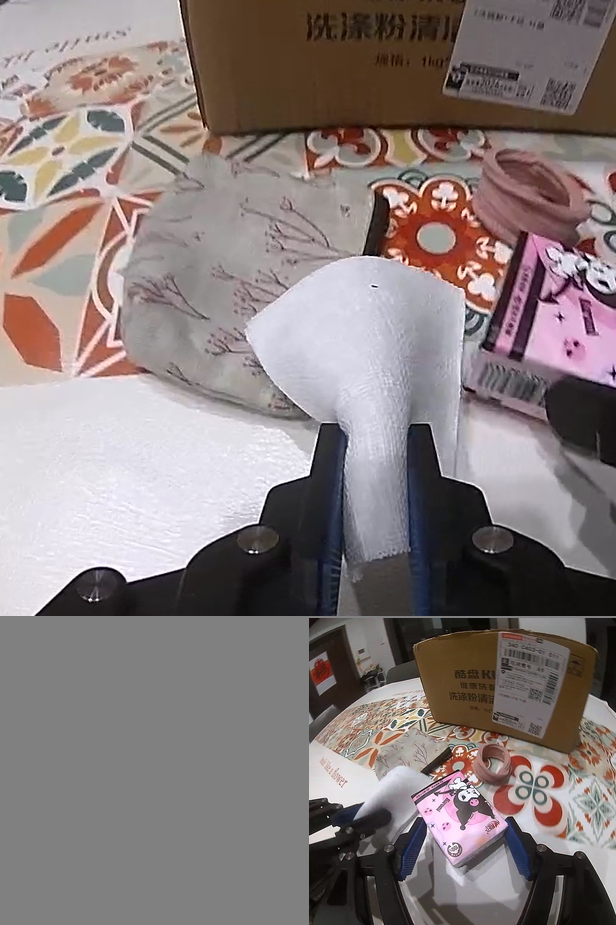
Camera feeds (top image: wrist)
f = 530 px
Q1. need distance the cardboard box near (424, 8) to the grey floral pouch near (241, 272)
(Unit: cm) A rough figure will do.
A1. Approximately 14 cm

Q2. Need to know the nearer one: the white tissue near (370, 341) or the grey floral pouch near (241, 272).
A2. The white tissue

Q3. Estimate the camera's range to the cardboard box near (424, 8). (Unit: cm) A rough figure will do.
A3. Approximately 19 cm

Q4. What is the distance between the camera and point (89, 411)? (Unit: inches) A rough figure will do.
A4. Approximately 6 in

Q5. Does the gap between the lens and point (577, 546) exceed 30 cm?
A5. Nope

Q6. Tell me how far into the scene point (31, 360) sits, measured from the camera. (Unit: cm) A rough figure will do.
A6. Approximately 17 cm

